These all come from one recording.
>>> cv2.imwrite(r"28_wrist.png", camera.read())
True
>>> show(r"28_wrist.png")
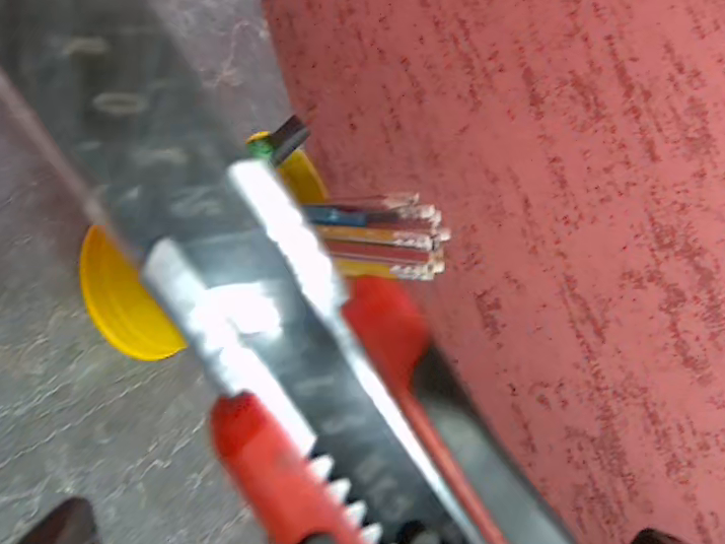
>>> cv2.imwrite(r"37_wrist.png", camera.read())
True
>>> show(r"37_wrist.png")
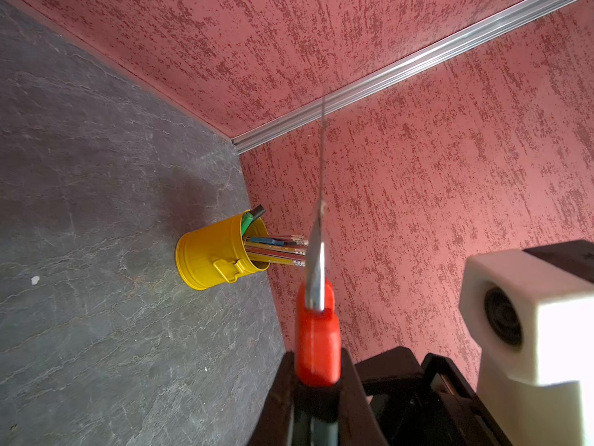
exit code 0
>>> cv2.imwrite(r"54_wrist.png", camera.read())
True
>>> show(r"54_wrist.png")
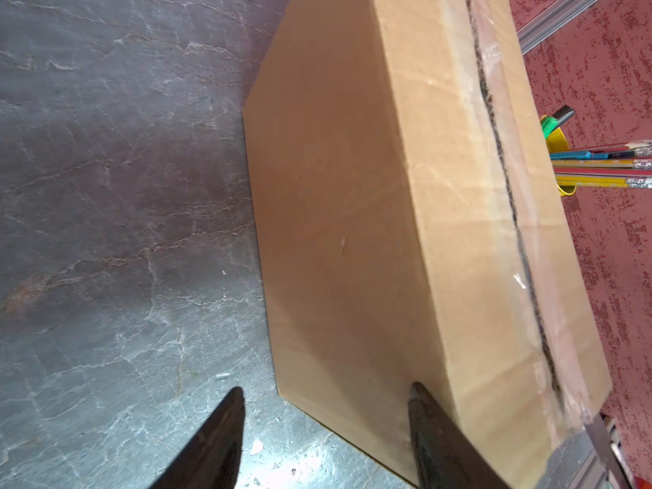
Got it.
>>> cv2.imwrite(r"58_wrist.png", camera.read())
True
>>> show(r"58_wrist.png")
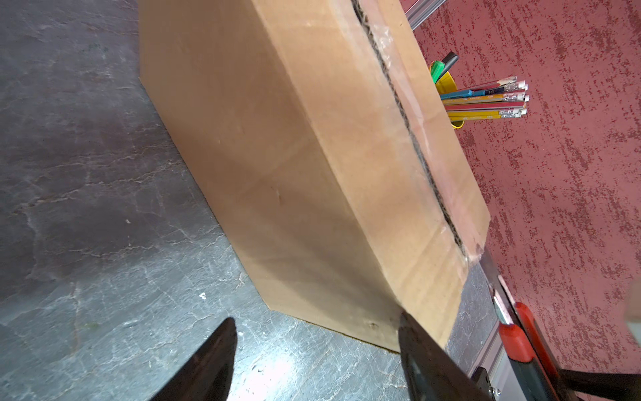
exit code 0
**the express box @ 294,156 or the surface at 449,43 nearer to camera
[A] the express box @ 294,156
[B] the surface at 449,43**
[A] the express box @ 294,156

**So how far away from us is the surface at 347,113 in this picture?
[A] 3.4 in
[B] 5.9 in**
[A] 3.4 in

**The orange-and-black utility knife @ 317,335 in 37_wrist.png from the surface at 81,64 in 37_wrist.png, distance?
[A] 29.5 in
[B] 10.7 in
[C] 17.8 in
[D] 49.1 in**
[C] 17.8 in

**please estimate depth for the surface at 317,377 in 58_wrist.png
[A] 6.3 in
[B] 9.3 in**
[B] 9.3 in

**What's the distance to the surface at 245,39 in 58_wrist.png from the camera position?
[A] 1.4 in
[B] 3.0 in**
[B] 3.0 in

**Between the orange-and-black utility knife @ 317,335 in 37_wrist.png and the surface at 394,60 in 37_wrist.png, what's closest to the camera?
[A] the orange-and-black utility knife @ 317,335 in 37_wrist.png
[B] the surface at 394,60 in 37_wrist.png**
[A] the orange-and-black utility knife @ 317,335 in 37_wrist.png

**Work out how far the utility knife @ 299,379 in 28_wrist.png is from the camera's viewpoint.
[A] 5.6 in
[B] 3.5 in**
[B] 3.5 in

